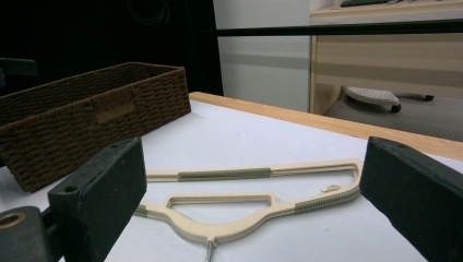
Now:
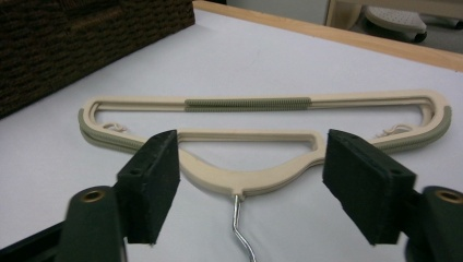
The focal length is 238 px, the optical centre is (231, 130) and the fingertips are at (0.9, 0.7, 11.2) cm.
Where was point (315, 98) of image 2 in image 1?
[274, 168]
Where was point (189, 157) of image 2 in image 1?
[177, 215]
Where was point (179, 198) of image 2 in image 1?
[168, 247]
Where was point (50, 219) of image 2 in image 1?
out of view
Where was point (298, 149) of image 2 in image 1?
[260, 206]
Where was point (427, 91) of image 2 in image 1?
[355, 159]
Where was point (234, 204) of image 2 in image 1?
[208, 249]
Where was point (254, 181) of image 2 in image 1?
[223, 230]
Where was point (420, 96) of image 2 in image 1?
[349, 164]
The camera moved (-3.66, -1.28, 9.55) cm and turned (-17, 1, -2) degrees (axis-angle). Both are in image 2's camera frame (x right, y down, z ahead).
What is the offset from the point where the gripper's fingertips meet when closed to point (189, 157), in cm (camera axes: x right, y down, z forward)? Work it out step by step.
Same point in image 1: (177, 215)
Lens distortion: small, but the point shifts too little to triangulate reliably
Depth by eye ≈ 23.7 cm
Right of the camera = (x − centre x) × depth / focal length = (189 − 231) × 23.7 / 238 = -4.2 cm
Down from the camera = (y − centre y) × depth / focal length = (157 − 130) × 23.7 / 238 = 2.7 cm
From the fingertips = (right, down, depth) − fingertips = (-4.2, 2.7, 23.7) − (0.9, 0.7, 11.2) = (-5.1, 2.0, 12.5) cm
Would the fingertips close on that exact spot? no
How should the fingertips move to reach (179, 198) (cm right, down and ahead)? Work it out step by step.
Same point in image 1: (168, 247)
Lens distortion: small
Without the rotation = (168, 247) rotated by (17, -1, 2) degrees = (167, 167)
Parallax in y = 167 − 198 = -31 px
Pixels from centre = 167 − 130 = 37 px
Depth = (focal length × move down − pixels from centre × move ahead) / parallax = (238 × (-1.28) − 37 × 9.55) / (-31) = (-304.64 − 353.35) / (-31) = -657.99 / (-31) = 21.2 cm
Right of the camera = (x − centre x) × depth / focal length = (179 − 231) × 21.2 / 238 = -4.6 cm
Down from the camera = (y − centre y) × depth / focal length = (198 − 130) × 21.2 / 238 = 6.1 cm
From the fingertips = (right, down, depth) − fingertips = (-4.6, 6.1, 21.2) − (0.9, 0.7, 11.2) = (-5.5, 5.4, 10.0) cm
Would the fingertips close on that exact spot? no
